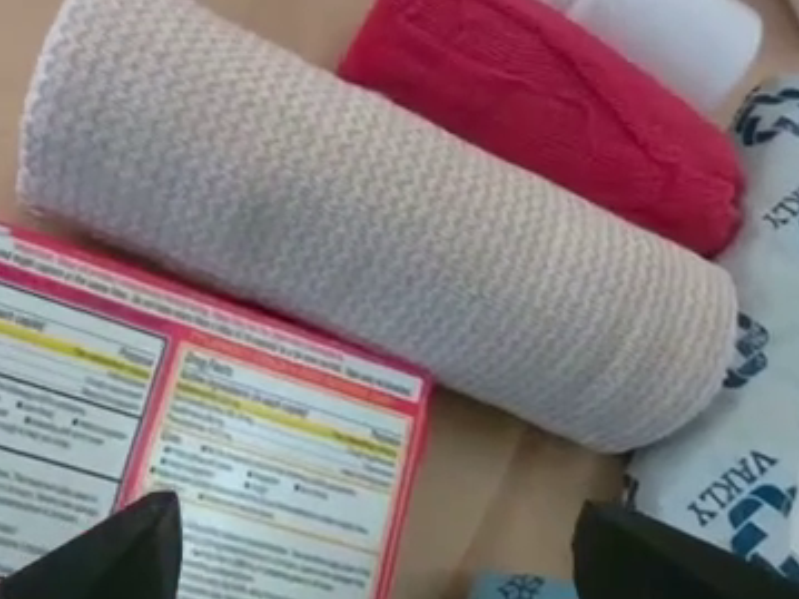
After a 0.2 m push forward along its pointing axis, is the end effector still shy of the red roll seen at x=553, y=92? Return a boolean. False
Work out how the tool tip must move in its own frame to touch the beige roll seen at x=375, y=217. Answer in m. Shift 0.002 m right, 0.040 m up and 0.050 m forward.
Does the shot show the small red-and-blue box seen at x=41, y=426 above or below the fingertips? The small red-and-blue box seen at x=41, y=426 appears above the fingertips in the shot.
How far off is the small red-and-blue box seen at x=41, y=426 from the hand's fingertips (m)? Looks like 0.070 m.
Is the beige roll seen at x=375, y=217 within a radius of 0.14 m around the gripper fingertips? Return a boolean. True
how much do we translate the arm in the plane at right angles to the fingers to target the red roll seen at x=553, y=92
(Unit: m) Approximately 0.051 m right and 0.066 m up.
